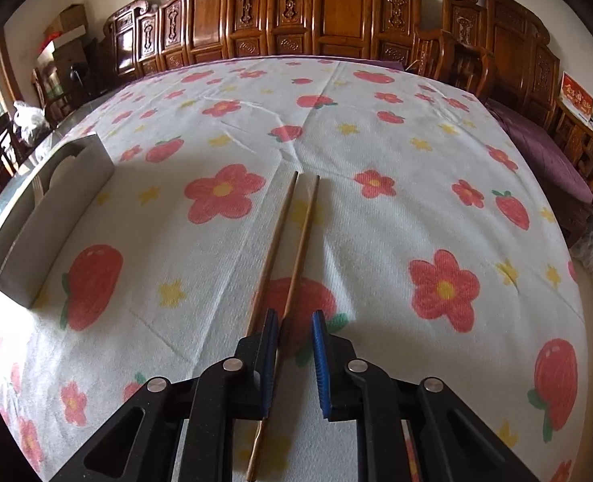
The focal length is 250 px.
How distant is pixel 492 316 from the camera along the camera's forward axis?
120 millimetres

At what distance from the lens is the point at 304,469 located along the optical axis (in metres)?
0.081

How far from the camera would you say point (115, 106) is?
434mm

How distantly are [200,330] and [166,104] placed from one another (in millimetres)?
406

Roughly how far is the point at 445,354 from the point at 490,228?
12.1 centimetres

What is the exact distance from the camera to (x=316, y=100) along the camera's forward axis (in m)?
0.294

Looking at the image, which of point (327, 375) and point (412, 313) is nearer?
point (327, 375)

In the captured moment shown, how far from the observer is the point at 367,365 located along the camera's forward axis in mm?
76

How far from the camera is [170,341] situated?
122 millimetres

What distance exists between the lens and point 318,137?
23.3cm

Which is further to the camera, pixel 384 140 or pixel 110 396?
pixel 384 140

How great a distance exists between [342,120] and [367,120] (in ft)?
0.100

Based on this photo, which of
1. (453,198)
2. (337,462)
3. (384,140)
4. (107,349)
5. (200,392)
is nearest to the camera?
(200,392)

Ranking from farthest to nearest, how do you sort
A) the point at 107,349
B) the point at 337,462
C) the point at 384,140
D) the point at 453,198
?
the point at 384,140, the point at 453,198, the point at 107,349, the point at 337,462

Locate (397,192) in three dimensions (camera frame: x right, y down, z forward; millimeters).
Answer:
(80, -39, 184)

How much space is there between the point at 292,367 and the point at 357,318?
4.4cm

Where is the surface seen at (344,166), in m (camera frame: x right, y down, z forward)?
(0.041, -0.064, 0.204)

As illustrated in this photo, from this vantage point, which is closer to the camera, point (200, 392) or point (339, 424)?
point (200, 392)

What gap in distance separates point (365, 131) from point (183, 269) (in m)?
0.221

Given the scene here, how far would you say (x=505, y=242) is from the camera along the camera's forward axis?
0.502 ft

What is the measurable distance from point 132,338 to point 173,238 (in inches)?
3.03

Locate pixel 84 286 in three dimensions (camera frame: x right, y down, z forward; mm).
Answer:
(-172, 33, 143)

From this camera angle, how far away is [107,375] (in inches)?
4.15
